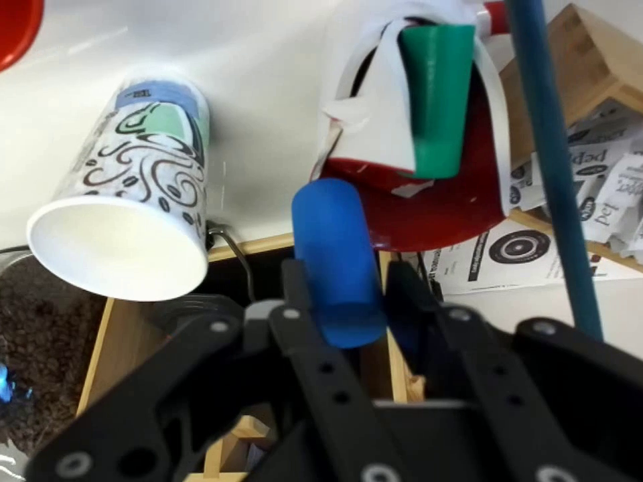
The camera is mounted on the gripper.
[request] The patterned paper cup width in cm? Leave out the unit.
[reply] 7.2
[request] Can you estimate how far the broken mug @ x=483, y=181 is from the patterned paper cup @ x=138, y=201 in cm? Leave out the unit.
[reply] 15.4
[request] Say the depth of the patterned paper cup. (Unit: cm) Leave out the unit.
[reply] 21.6
